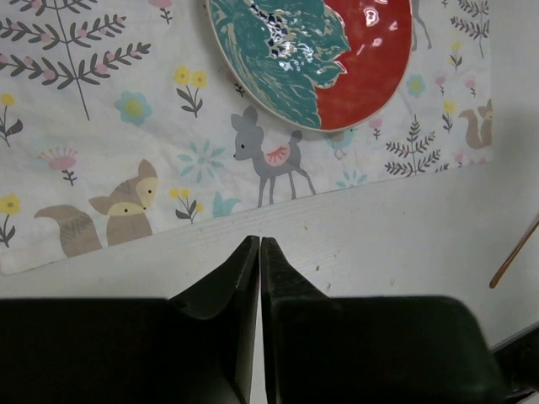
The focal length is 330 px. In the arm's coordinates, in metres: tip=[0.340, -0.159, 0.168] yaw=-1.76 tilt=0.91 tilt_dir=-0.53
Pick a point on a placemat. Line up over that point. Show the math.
Placemat: at (128, 118)
Spot straight below the gripper: (196, 216)
Gap right in the picture ≈ -0.053 m
Gap up in the picture ≈ 0.080 m
Picture right, in the arm's axes = (cos(yaw), sin(yaw)) = (cos(-1.76), sin(-1.76)) = (-0.188, -0.982)
Picture up, in the arm's axes = (-sin(yaw), cos(yaw)) = (0.982, -0.188)
Move = gap right * picture right + gap up * picture up = -0.053 * (-0.188, -0.982) + 0.080 * (0.982, -0.188) = (0.089, 0.037) m
Goal = tip + move = (0.340, -0.159) + (0.089, 0.037) = (0.429, -0.122) m
Distance to move = sqrt(0.089^2 + 0.037^2) = 0.096 m
Lined up before the move (within 0.02 m)? 0.096 >= 0.02, so no
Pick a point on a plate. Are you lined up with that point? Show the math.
Plate: at (322, 62)
Spot straight below the gripper: (196, 216)
Gap right in the picture ≈ 0.121 m
Gap up in the picture ≈ 0.145 m
Picture right, in the arm's axes = (cos(yaw), sin(yaw)) = (cos(-1.76), sin(-1.76)) = (-0.188, -0.982)
Picture up, in the arm's axes = (-sin(yaw), cos(yaw)) = (0.982, -0.188)
Move = gap right * picture right + gap up * picture up = 0.121 * (-0.188, -0.982) + 0.145 * (0.982, -0.188) = (0.120, -0.146) m
Goal = tip + move = (0.340, -0.159) + (0.120, -0.146) = (0.460, -0.305) m
Distance to move = sqrt(0.120^2 + (-0.146)^2) = 0.189 m
Lined up (within 0.02 m)? 0.189 >= 0.02, so no
